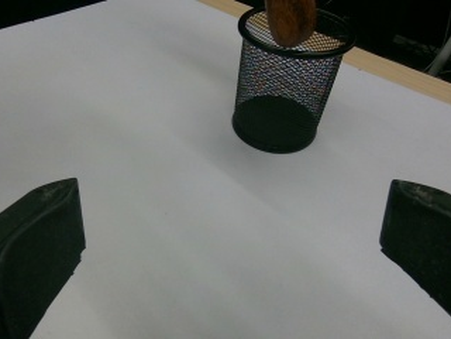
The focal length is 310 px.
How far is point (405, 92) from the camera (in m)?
0.349
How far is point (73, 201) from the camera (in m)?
0.077
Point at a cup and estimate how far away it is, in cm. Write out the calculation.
Location: (288, 84)
Edge pixels: (238, 78), (333, 84)
Span in pixels = sqrt((333 - 238)^2 + (84 - 78)^2) = 95 px
Real span ≈ 7.6 cm
Depth = focal length * real span / span in pixels = 310 * 7.6 / 95 = 24.8 cm
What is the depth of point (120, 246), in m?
0.215
